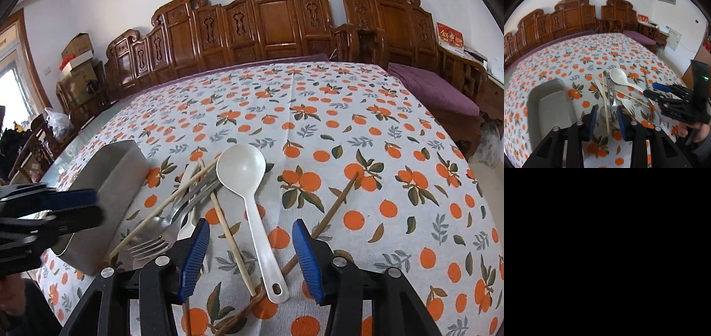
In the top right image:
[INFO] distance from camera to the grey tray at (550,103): 191 mm
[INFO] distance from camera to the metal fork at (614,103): 202 mm
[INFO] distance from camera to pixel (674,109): 97 mm
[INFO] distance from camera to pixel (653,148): 47 mm
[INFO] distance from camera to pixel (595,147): 138 mm
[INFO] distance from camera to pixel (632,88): 249 mm
